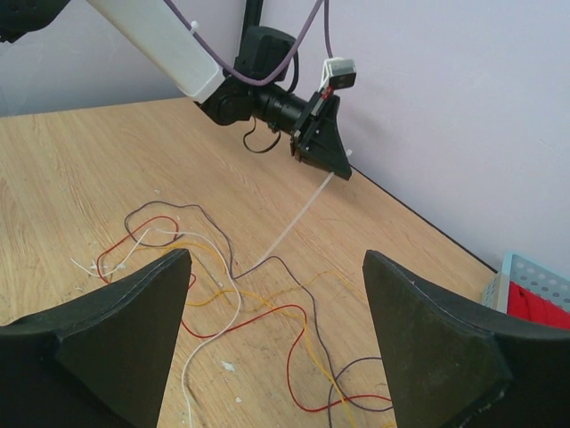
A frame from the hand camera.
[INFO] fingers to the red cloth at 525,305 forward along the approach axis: 118 millimetres.
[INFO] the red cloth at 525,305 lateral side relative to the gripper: Right.
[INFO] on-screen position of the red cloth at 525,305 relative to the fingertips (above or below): Below.
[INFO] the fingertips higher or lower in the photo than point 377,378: Higher.
